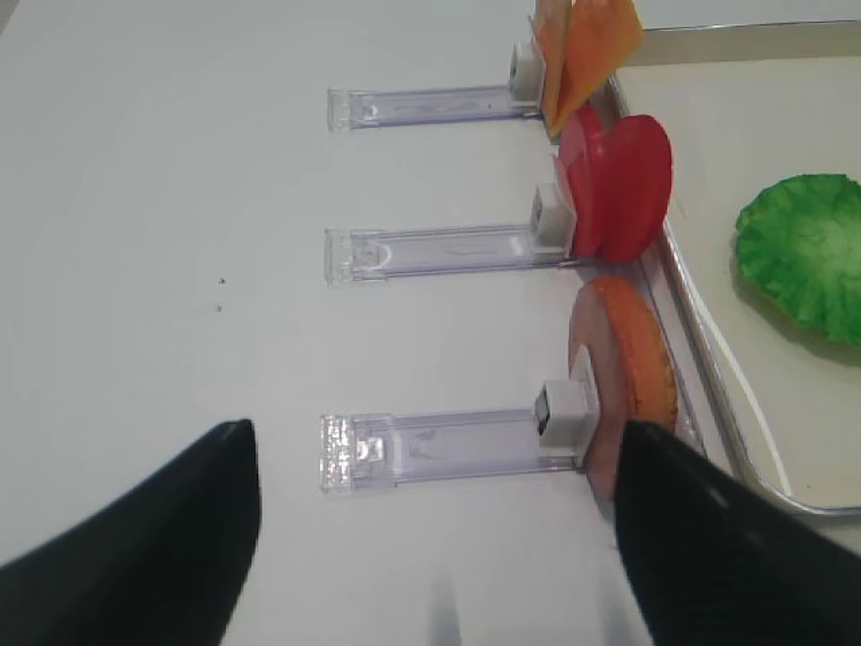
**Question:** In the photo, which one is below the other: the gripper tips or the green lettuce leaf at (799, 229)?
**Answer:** the gripper tips

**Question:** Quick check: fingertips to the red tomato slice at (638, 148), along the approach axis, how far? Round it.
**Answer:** 25cm

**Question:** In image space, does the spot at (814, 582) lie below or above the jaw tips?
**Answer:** below

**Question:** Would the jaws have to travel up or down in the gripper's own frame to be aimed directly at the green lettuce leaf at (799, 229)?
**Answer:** down

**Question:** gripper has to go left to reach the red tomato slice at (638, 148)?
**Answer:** no

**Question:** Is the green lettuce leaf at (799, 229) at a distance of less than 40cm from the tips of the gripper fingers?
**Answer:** yes

